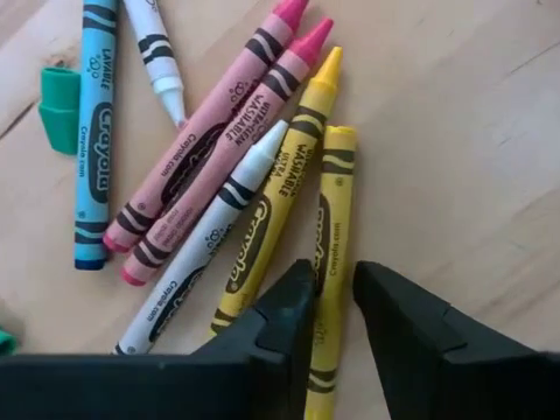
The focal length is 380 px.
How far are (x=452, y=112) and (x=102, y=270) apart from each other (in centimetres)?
11.0

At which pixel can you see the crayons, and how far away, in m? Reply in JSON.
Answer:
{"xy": [212, 186], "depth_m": 0.105}

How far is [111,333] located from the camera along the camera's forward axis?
118mm

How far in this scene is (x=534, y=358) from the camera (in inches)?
1.44

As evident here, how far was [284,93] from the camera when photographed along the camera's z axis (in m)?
0.100

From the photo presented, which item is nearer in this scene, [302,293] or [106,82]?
[302,293]

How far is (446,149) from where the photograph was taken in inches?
3.85

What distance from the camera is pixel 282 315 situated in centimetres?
7.0

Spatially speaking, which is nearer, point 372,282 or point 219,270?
point 372,282

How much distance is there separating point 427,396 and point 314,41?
0.275ft

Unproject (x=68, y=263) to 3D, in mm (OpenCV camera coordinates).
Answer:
(-64, 16, 119)

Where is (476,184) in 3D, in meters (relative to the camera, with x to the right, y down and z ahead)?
(0.053, -0.007, 0.097)

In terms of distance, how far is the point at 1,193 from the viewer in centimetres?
12.1

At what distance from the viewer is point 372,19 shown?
9.9 cm

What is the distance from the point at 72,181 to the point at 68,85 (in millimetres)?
27

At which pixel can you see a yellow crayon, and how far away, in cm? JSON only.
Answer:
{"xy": [329, 263], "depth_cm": 9.6}

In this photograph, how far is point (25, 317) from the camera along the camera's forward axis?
12.3 centimetres

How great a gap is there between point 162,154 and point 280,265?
0.046 metres

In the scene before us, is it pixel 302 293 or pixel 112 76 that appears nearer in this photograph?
pixel 302 293
